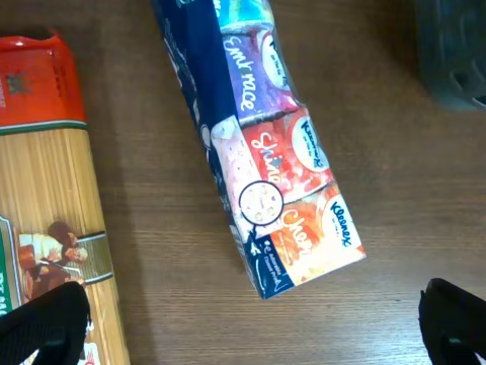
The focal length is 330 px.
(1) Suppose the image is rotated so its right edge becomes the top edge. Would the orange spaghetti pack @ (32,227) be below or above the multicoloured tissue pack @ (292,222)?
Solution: below
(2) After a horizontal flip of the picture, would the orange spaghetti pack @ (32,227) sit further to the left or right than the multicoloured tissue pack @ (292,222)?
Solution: right
